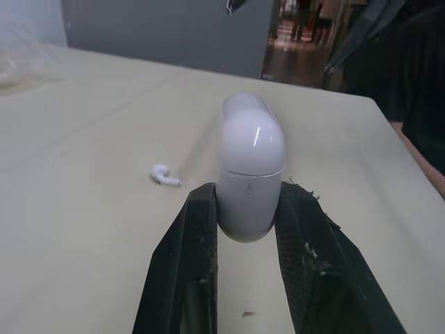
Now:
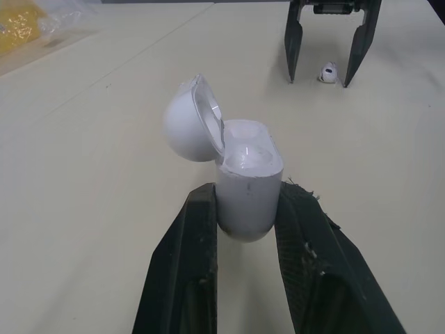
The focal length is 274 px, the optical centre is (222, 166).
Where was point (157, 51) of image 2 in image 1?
[126, 113]
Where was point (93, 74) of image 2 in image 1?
[49, 134]
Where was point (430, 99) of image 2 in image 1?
[399, 201]
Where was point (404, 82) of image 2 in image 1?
[373, 180]
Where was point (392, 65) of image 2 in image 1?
[359, 159]
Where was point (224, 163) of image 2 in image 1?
moved
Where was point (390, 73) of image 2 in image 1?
[359, 168]
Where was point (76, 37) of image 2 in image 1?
[33, 83]
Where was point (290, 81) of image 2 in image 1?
hidden
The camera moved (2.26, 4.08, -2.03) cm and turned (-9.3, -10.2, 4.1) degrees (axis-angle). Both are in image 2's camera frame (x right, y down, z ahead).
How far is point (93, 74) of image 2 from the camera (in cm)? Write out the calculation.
Match in image 1: (49, 134)
Lens distortion: small
Corrected for the turn = (49, 134) rotated by (9.3, 10.2, -4.1) degrees = (104, 103)
Disparity in y = 103 − 74 = 29 px
Pixels from centre = 103 − 166 = -63 px
Depth = (focal length × move down − pixels from centre × move ahead) ÷ disparity = (274 × 4.08 − (-63) × (-2.03)) ÷ 29 = (1117.92 − 127.89) ÷ 29 = 990.03 ÷ 29 = 34.1 cm
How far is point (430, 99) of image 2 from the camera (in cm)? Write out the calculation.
Match in image 1: (399, 201)
Lens distortion: small
Corrected for the turn = (399, 201) rotated by (9.3, 10.2, -4.1) degrees = (478, 142)
Disparity in x = 478 − 430 = 48 px
Pixels from centre = 478 − 222 = 256 px
Depth = (focal length × move right − pixels from centre × move ahead) ÷ disparity = (274 × 2.26 − 256 × (-2.03)) ÷ 48 = (619.24 − (-519.68)) ÷ 48 = 1138.92 ÷ 48 = 23.7 cm
